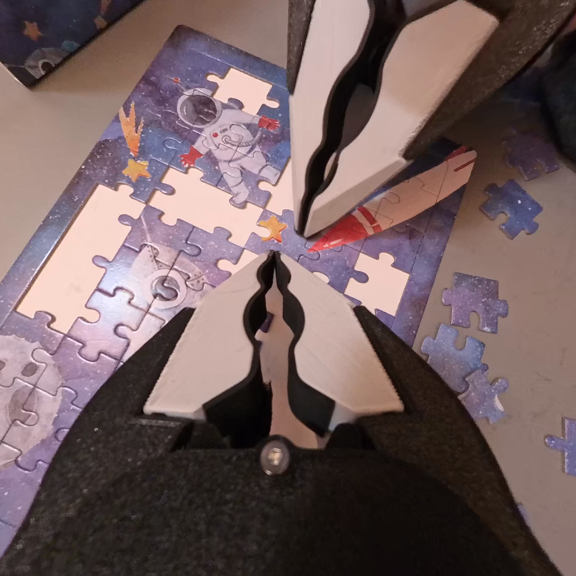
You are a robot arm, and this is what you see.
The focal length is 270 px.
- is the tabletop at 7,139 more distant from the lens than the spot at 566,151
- No.
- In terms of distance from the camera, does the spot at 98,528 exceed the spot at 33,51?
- No.
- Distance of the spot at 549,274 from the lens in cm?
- 16.8 cm.
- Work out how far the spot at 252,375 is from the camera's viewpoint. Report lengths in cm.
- 7.2 cm.
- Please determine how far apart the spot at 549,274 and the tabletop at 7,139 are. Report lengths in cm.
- 33.1 cm.
